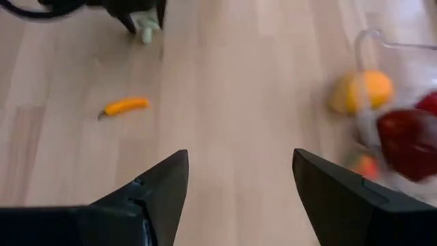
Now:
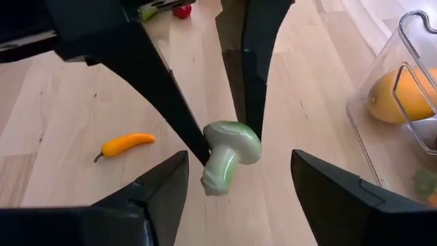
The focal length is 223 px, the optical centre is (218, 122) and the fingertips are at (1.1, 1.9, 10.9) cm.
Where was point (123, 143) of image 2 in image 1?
[123, 106]
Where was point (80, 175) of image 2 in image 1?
[86, 130]
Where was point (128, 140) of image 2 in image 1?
[127, 105]
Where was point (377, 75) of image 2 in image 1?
[343, 68]
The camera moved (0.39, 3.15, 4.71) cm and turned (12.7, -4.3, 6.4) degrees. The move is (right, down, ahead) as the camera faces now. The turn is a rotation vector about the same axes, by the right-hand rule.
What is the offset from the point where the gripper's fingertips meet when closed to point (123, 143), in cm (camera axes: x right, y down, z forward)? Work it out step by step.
Match in image 1: (123, 106)
Lens distortion: small
Without the rotation = (123, 106) rotated by (-12.7, 4.3, -6.4) degrees = (143, 165)
Disparity in y = 165 - 143 = 22 px
Pixels from centre = 165 - 122 = 43 px
Depth = (focal length · move down - pixels from centre · move ahead) / disparity = (223 · 3.15 - 43 · 4.71) / 22 = (702.45 - 202.53) / 22 = 499.92 / 22 = 22.7 cm
Right of the camera = (x - centre x) · depth / focal length = (123 - 218) · 22.7 / 223 = -9.7 cm
Down from the camera = (y - centre y) · depth / focal length = (143 - 122) · 22.7 / 223 = 2.1 cm
Offset = (right, down, depth) - fingertips = (-9.7, 2.1, 22.7) - (1.1, 1.9, 10.9) = (-10.8, 0.2, 11.8) cm
Between the fingers? no
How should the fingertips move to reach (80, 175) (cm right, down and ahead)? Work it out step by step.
Match in image 1: (86, 130)
Lens distortion: small
Without the rotation = (86, 130) rotated by (-12.7, 4.3, -6.4) degrees = (107, 193)
Disparity in x = 107 - 80 = 27 px
Pixels from centre = 107 - 218 = -111 px
Depth = (focal length · move right - pixels from centre · move ahead) / disparity = (223 · 0.39 - (-111) · 4.71) / 27 = (86.97 - (-522.81)) / 27 = 609.78 / 27 = 22.6 cm
Right of the camera = (x - centre x) · depth / focal length = (80 - 218) · 22.6 / 223 = -14.0 cm
Down from the camera = (y - centre y) · depth / focal length = (175 - 122) · 22.6 / 223 = 5.4 cm
Offset = (right, down, depth) - fingertips = (-14.0, 5.4, 22.6) - (1.1, 1.9, 10.9) = (-15.1, 3.5, 11.7) cm
Between the fingers? no
